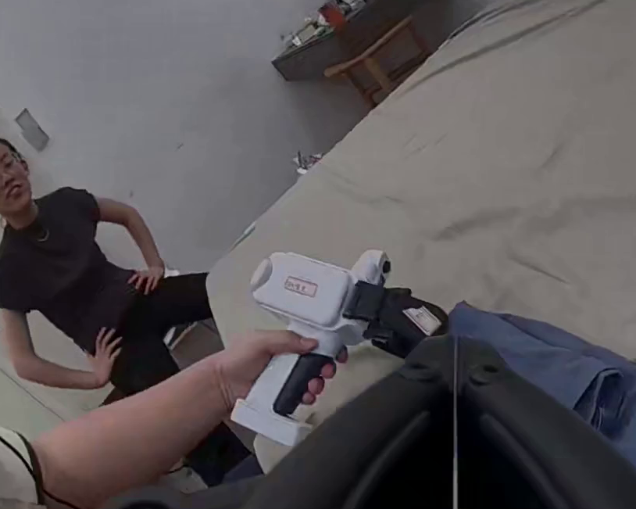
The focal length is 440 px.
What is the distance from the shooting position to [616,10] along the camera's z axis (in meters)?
0.685

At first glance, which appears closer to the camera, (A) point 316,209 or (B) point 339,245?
(B) point 339,245

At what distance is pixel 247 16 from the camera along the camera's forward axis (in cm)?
217.0

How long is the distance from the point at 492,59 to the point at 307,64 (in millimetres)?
1177

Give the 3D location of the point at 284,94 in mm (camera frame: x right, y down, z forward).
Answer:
(-208, -854, 2340)

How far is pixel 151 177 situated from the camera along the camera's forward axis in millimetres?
2257

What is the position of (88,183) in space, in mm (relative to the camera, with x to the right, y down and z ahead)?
(-1216, -300, 2172)

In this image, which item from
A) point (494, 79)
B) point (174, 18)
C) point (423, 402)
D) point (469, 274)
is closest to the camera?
point (423, 402)

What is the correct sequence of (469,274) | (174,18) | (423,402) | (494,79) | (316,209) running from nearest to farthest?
(423,402) < (469,274) < (494,79) < (316,209) < (174,18)

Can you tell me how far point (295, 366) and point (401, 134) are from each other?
69.5 centimetres

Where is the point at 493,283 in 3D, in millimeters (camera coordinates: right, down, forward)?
(203, 39, 498)

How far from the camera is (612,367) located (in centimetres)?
31.1

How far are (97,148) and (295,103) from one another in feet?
3.618

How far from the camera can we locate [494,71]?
2.922 ft

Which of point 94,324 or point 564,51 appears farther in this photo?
point 94,324

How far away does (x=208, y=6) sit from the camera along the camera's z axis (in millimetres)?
2098

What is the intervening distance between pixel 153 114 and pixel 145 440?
2062 millimetres

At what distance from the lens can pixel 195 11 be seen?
6.854 ft

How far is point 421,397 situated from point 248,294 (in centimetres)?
90.6

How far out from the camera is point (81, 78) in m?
2.022

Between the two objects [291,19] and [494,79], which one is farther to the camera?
[291,19]

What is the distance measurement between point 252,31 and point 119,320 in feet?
5.486

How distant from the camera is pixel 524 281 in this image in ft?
1.524
